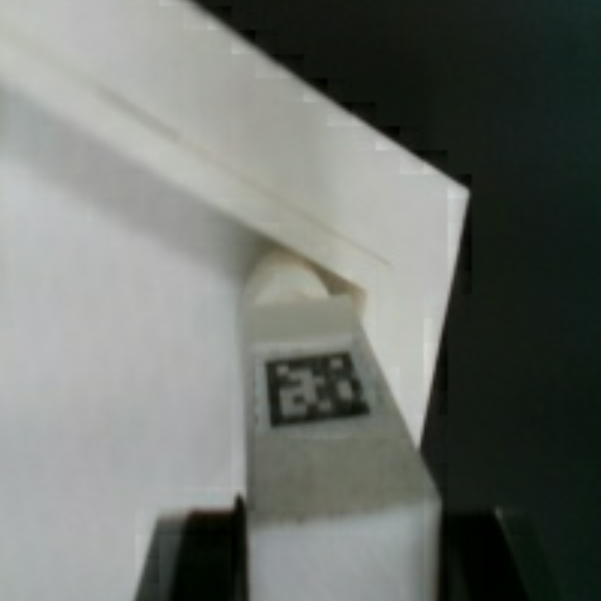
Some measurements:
Could you tell me how far apart point x=467, y=317 and point x=130, y=383 really are? No need to be exact.
12 centimeters

Tell which is farther away: point x=4, y=488 or point x=536, y=353.
point x=536, y=353

Tell me if point x=130, y=383 is beyond 9 centimeters from the camera. (Y/N)
Y

How far away does point x=467, y=317 sit from the point where this was shot? No need to be exact.
18 centimeters

Tell me how far into the scene point x=1, y=280 sits, measured from the camera. No need to be exact.
15 centimeters

Give the depth of point x=593, y=118 relative to the camera. No need to be exact.
18 centimeters

